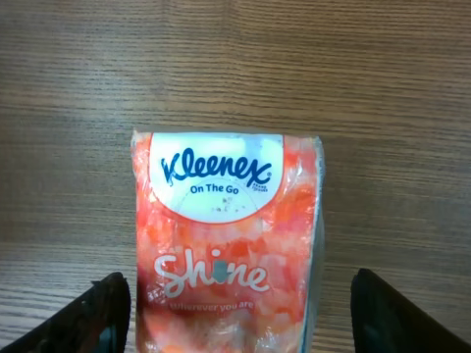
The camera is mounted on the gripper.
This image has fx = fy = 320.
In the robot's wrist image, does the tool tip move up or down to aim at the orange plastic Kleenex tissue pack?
Up
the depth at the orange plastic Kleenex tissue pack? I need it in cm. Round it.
Roughly 8 cm
